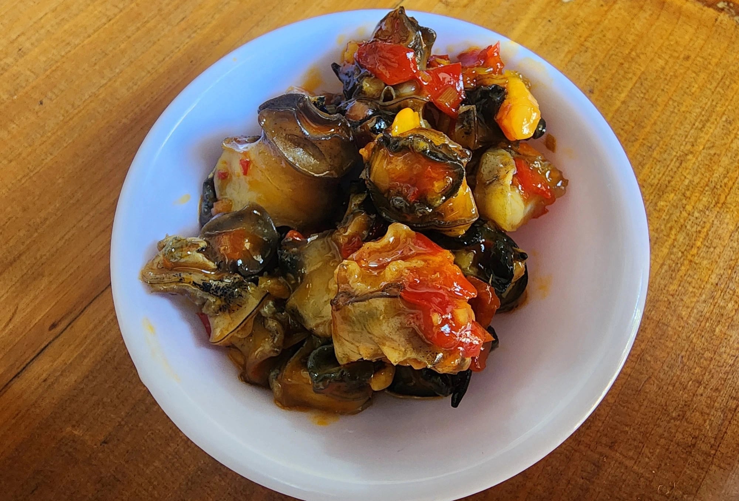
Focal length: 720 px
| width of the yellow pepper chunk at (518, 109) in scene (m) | 0.010 |
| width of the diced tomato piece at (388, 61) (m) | 0.010 |
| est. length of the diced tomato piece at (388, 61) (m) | 0.017 |
